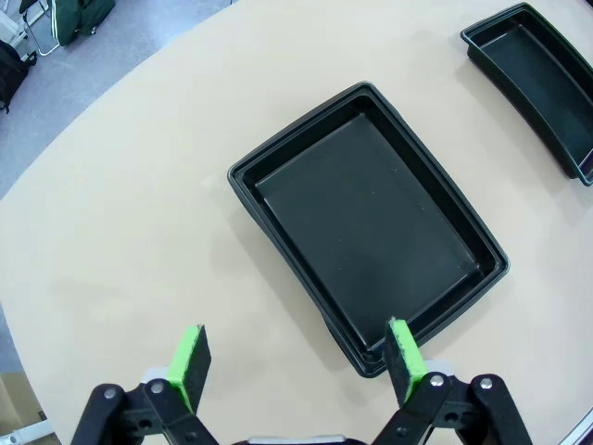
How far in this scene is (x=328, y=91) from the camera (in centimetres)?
28.8

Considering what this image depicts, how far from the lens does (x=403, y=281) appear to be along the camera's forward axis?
25.0cm

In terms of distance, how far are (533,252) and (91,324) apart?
417 millimetres

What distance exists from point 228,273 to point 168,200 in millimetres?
89

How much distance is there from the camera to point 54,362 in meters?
0.27

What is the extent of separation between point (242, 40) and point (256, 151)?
154 mm

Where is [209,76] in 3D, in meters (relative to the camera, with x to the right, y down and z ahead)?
(-0.088, -0.152, 0.307)

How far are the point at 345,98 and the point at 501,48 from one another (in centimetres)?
20.7

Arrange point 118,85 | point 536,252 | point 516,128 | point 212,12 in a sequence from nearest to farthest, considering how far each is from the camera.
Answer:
point 536,252 → point 516,128 → point 118,85 → point 212,12

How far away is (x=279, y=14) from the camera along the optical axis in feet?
1.03

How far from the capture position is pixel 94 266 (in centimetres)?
28.5

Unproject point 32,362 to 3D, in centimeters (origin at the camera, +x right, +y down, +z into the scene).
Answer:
(-30.7, 15.8, 27.5)

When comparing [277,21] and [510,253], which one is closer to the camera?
[510,253]

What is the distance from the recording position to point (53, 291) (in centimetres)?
28.6

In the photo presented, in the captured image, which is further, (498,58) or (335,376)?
(498,58)

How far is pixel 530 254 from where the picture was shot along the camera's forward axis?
0.24m

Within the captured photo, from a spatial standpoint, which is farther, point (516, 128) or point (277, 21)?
point (277, 21)

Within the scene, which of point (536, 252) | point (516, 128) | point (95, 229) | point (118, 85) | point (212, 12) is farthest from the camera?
point (212, 12)

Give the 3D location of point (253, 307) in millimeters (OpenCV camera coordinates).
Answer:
(-35, 65, 261)

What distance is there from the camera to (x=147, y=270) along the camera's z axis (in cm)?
27.7

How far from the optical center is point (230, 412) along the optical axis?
9.71 inches

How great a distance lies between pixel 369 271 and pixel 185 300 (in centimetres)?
15.4

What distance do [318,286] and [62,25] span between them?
6.738 ft
